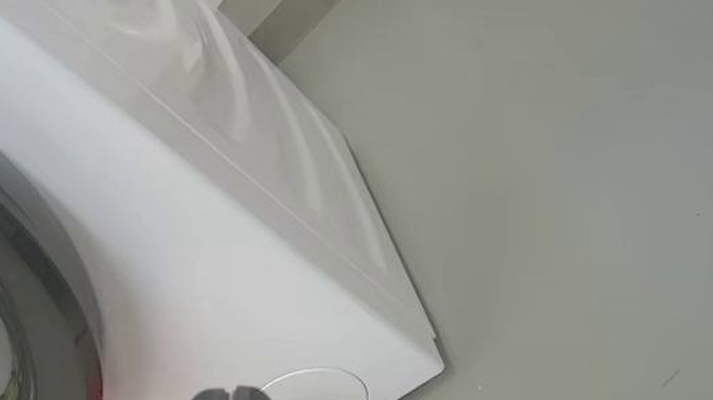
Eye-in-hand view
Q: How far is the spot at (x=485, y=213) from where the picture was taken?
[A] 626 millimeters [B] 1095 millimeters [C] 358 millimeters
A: [A]
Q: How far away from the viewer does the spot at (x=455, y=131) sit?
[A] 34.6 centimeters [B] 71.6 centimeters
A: [B]
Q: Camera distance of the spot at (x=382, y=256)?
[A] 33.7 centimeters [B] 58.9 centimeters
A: [B]
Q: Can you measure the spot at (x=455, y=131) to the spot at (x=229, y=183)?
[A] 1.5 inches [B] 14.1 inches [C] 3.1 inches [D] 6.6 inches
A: [B]
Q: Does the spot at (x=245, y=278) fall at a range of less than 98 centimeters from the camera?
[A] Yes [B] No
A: [A]
